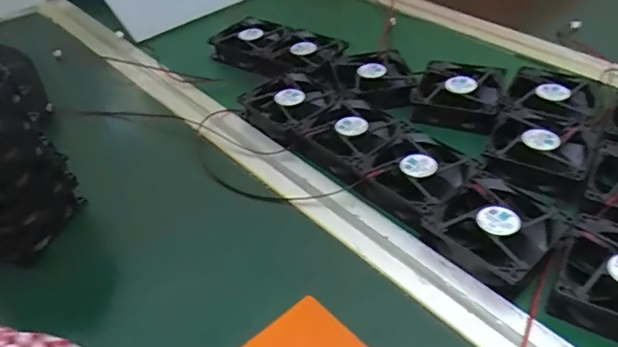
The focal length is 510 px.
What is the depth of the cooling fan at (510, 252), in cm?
38.2
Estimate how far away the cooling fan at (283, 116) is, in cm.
52.6
